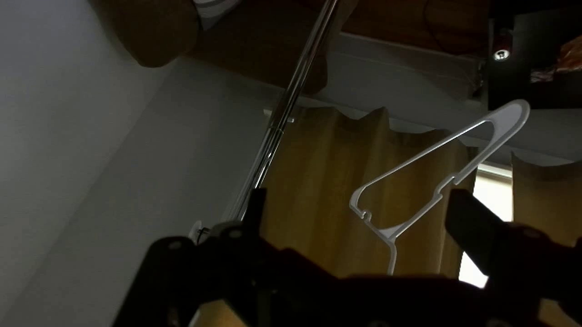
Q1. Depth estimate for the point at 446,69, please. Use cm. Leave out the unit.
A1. 191.8

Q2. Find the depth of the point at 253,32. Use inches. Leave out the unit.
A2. 61.6

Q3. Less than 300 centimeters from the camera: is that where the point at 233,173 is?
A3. yes

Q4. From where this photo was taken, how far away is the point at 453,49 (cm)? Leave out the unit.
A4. 195.4

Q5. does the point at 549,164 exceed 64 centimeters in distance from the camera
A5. yes

